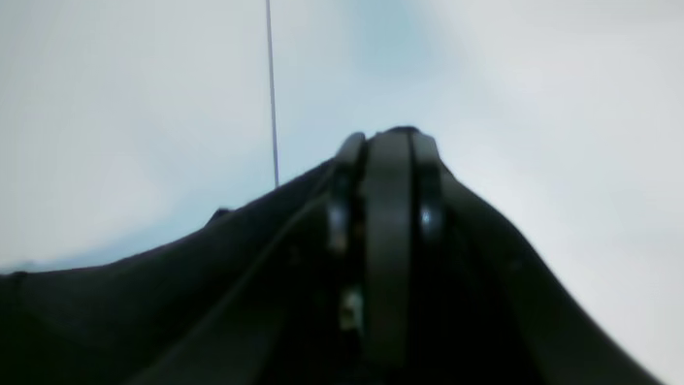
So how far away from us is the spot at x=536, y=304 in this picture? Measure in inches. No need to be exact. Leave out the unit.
3

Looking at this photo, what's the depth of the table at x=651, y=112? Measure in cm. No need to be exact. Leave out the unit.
20

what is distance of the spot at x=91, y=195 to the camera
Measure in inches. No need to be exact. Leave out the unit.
11

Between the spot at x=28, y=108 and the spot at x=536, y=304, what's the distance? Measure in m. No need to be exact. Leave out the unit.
0.29

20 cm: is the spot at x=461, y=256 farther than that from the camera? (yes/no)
No.

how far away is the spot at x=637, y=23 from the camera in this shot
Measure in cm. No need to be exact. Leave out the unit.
21

